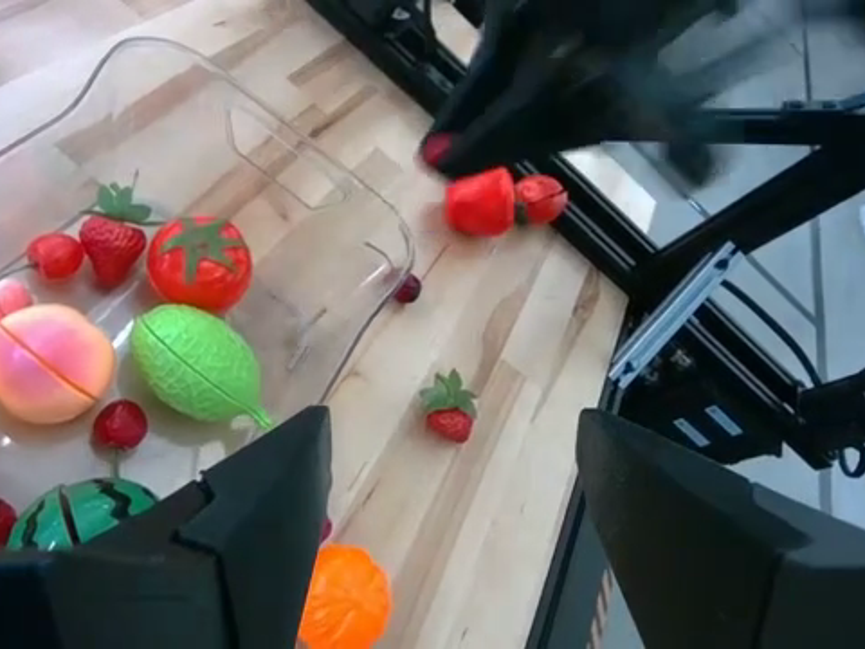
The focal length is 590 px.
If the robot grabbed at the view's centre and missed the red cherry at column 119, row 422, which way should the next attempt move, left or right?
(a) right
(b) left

(b)

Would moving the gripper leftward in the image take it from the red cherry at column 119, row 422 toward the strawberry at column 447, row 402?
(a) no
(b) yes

(a)

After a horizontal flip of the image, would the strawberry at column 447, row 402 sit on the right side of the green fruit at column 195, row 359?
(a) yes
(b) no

(b)

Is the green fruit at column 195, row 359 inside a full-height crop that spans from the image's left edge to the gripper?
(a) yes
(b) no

(a)

